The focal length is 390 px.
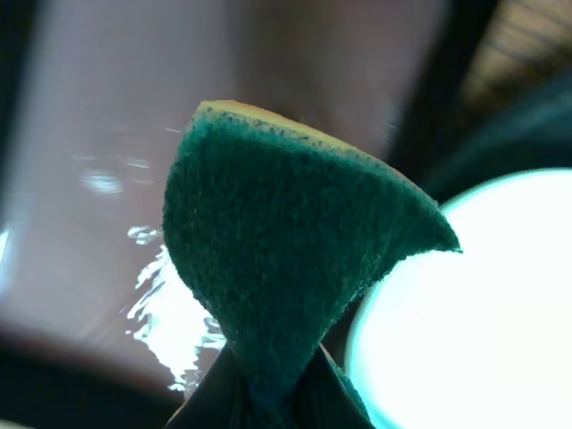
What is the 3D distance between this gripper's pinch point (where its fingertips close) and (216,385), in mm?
30

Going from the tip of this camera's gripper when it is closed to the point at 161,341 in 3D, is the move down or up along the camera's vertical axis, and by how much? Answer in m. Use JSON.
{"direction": "down", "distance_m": 0.038}

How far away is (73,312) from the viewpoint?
20.7cm

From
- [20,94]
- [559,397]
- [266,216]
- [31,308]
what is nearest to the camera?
[266,216]

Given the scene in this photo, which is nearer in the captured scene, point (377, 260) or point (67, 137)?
point (377, 260)

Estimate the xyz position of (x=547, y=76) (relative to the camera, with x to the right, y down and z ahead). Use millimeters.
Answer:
(131, -69, 198)

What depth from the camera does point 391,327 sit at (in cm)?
21.7

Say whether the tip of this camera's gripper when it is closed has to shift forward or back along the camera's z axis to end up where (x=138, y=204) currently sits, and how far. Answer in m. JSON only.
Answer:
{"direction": "forward", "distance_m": 0.101}

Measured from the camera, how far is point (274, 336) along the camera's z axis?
0.230ft

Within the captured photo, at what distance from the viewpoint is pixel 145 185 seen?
0.638 feet

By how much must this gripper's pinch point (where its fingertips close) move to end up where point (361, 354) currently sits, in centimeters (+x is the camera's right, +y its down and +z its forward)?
(4.7, 4.5, 12.3)

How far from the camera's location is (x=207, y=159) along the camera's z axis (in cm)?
6.5

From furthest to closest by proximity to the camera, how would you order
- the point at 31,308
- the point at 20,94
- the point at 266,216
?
the point at 31,308 → the point at 20,94 → the point at 266,216

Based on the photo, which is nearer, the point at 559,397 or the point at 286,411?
the point at 286,411

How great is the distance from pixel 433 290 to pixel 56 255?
8.01 inches

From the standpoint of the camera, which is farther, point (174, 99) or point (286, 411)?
point (174, 99)

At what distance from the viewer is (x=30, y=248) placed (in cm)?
19.7

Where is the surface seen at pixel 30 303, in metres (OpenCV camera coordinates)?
(-0.140, 0.049, 0.204)

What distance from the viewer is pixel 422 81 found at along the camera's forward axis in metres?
0.191

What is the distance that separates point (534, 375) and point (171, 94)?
0.258 meters

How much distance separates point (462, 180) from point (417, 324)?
8.2cm

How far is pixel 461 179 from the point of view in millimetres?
202

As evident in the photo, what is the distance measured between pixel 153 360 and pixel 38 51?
17.0 cm

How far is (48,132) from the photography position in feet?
0.607

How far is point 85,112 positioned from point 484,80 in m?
0.198

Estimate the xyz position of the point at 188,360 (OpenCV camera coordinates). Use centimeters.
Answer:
(-5.6, 8.3, 21.8)

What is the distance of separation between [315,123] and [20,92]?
14.2 cm
